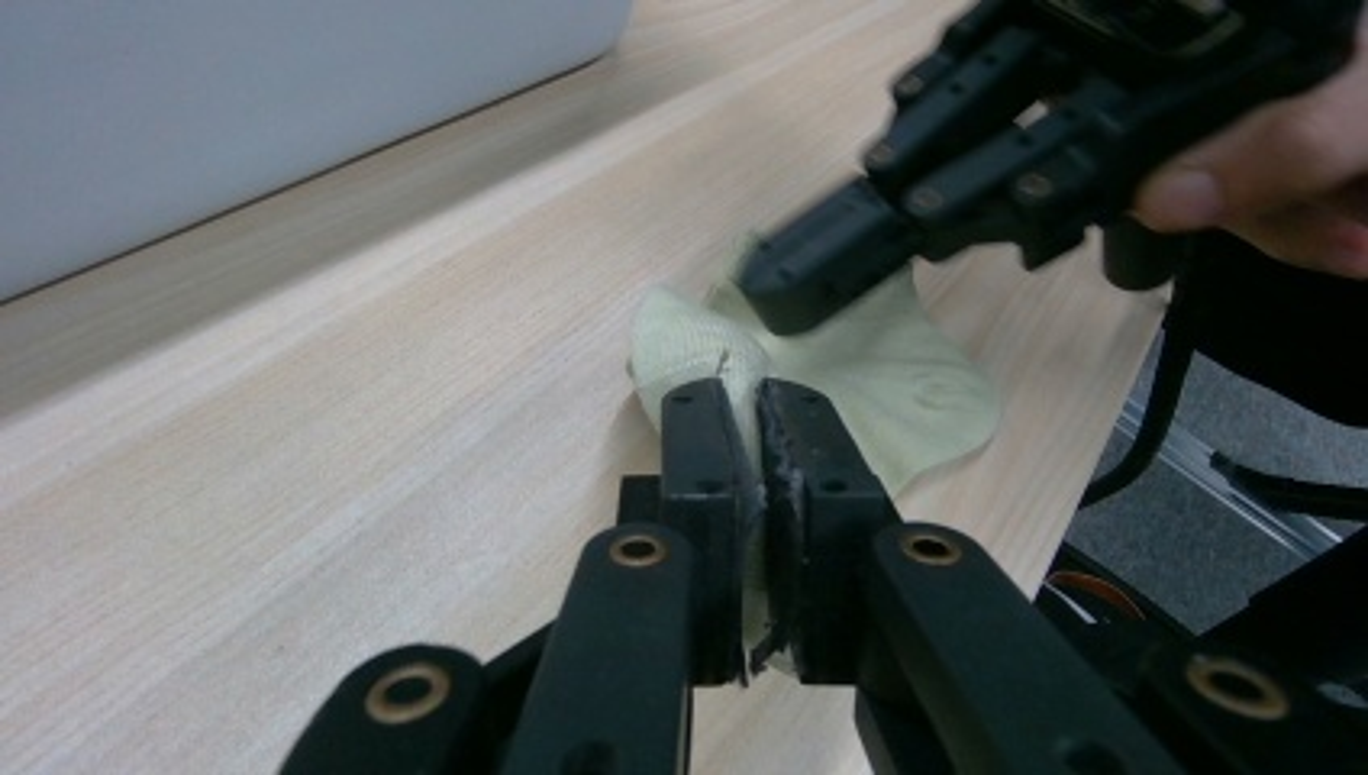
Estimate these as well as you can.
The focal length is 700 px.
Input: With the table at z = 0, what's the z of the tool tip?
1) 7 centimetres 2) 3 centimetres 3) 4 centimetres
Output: 1
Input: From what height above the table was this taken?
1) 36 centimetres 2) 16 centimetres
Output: 2
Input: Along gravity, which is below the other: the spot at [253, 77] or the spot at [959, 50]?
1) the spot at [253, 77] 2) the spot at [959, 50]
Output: 1
